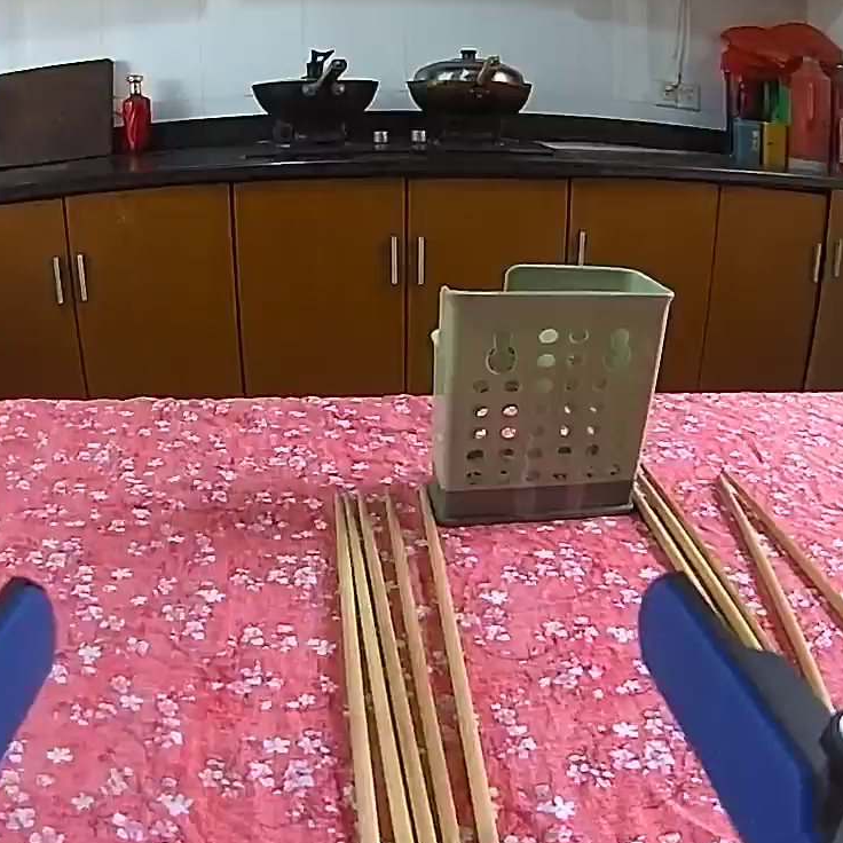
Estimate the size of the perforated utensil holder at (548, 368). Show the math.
Physical size ~ 16.1 cm
Edges: (547, 519), (554, 266)
Size in the image = sqrt((554 - 547)**2 + (519 - 266)**2) = 253 px
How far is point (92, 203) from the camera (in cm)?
149.0
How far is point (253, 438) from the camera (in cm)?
53.9
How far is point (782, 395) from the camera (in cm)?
60.8
